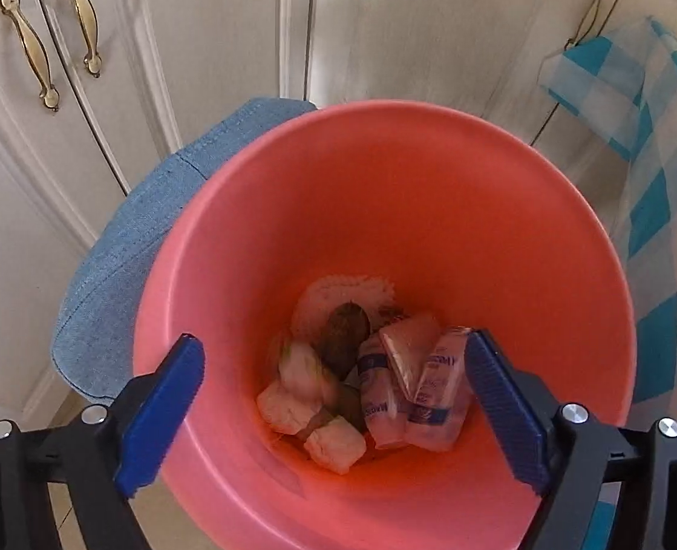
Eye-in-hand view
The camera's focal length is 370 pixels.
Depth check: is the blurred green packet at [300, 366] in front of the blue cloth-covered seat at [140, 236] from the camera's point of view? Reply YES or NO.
NO.
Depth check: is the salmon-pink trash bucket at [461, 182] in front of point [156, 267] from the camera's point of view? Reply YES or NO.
NO.
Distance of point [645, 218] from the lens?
Approximately 20.3 centimetres.
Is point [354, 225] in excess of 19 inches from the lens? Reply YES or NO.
NO.
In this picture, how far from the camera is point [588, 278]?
Approximately 17.2 centimetres.
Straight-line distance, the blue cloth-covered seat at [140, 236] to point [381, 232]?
Approximately 16.8 centimetres.
